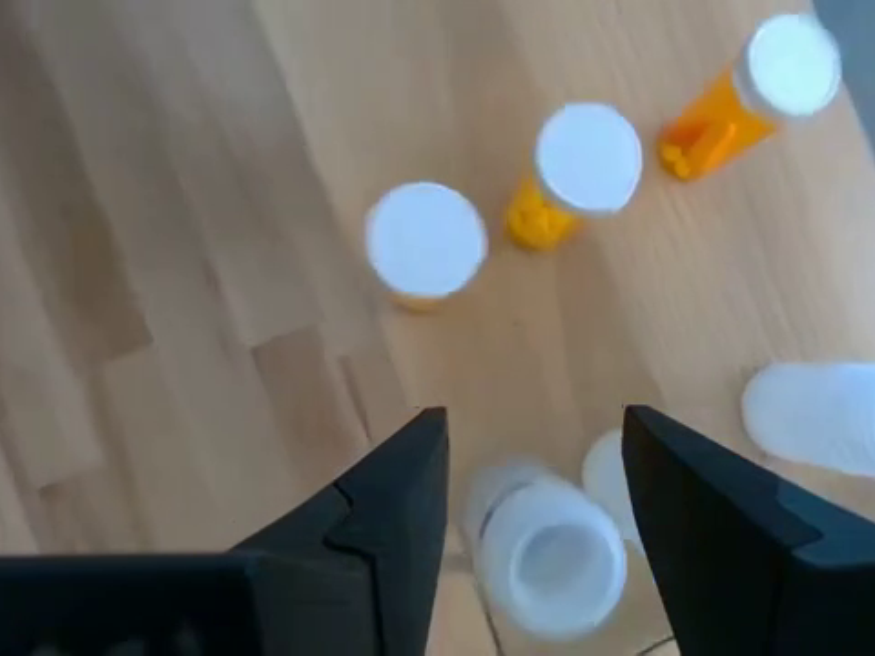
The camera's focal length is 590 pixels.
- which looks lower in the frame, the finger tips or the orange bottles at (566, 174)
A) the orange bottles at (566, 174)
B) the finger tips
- B)
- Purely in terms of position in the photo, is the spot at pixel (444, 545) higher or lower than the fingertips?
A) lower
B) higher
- A)
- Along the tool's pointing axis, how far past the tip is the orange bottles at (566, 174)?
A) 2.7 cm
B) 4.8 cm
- B)
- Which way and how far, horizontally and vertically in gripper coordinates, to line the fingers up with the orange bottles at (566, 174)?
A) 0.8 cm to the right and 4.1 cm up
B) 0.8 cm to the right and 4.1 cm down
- A)
